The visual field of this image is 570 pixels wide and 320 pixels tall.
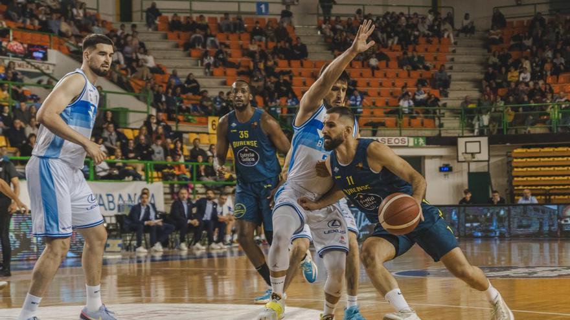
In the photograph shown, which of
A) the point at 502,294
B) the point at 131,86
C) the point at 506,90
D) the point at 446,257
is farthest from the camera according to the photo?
the point at 506,90

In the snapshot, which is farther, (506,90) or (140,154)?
(506,90)

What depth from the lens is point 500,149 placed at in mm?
29531

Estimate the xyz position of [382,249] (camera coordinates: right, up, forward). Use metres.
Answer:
(0.72, -0.66, 6.09)

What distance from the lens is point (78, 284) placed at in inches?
436

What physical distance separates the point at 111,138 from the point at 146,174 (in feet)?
4.52

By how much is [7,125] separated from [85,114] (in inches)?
496

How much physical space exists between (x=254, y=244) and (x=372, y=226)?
14.5m

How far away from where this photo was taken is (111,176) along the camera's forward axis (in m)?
19.0

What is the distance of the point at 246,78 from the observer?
1188 inches

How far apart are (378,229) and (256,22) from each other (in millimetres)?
27643

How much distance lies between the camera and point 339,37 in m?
33.1

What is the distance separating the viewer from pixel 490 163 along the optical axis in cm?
2972

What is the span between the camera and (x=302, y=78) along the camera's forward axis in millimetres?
30953

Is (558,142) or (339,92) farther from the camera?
(558,142)

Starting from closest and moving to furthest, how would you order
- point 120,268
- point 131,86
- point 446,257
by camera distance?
point 446,257, point 120,268, point 131,86

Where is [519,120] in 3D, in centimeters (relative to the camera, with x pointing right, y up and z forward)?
(790, 133, 2792)

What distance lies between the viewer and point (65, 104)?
20.5 feet

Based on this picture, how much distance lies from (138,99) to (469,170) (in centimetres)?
1225

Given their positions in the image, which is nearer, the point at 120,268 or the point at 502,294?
the point at 502,294

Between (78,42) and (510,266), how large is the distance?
17.7 metres

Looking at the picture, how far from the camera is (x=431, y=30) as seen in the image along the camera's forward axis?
3503 cm

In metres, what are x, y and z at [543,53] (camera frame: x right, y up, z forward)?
(10.10, 4.17, 32.41)
